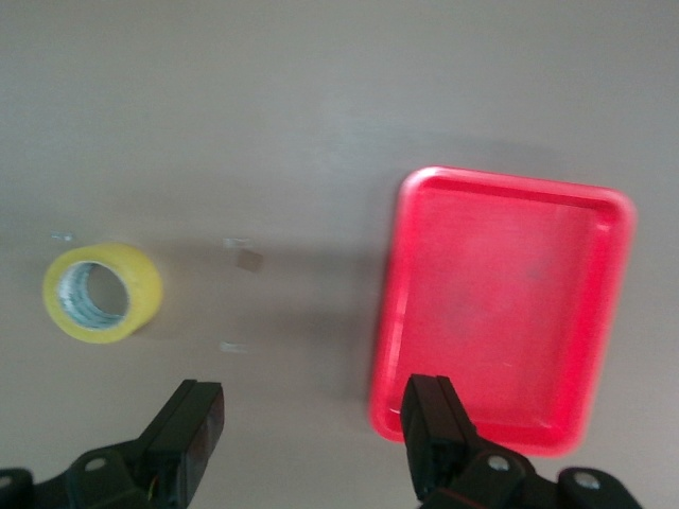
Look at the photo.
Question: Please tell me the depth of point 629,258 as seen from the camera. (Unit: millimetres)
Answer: 495 millimetres.

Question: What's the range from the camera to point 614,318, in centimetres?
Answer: 50.7 centimetres.

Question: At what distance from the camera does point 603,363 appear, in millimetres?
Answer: 516 millimetres.

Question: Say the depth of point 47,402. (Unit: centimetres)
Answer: 51.8 centimetres.

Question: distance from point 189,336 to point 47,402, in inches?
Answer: 8.1 inches.

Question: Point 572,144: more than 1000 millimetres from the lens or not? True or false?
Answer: False.

